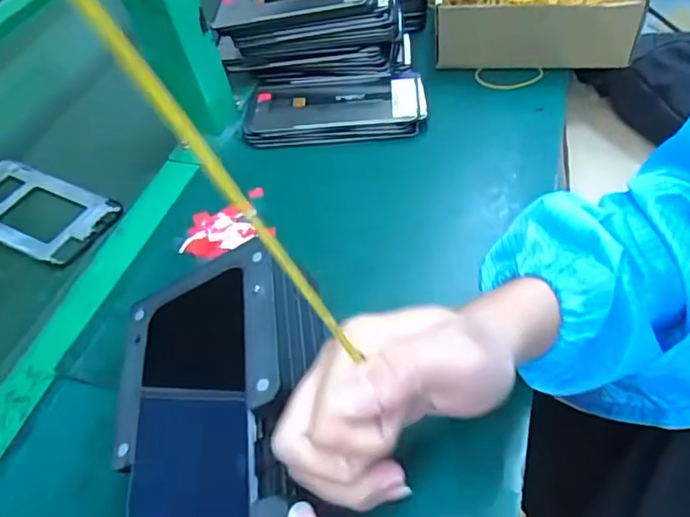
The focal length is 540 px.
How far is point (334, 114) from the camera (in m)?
0.506
